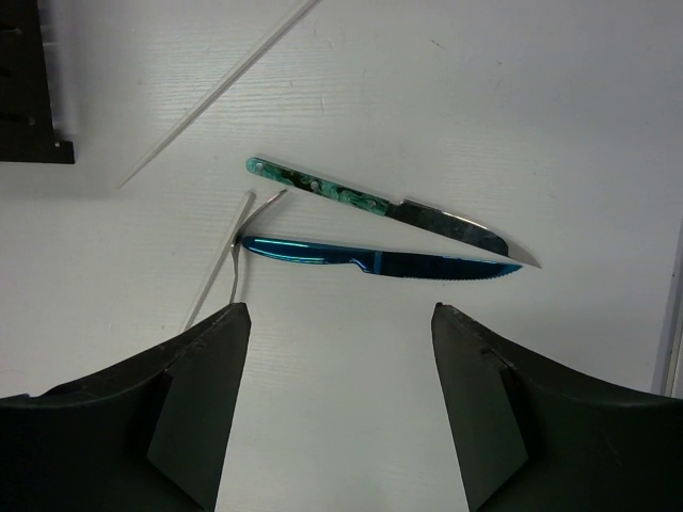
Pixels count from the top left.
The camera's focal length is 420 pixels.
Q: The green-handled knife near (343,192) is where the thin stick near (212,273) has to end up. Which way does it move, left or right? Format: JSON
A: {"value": "right"}
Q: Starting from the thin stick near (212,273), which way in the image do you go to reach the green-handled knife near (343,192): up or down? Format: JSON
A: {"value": "up"}
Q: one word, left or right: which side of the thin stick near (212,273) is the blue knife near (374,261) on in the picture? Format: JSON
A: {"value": "right"}
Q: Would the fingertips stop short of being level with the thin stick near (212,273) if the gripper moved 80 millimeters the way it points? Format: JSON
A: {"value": true}
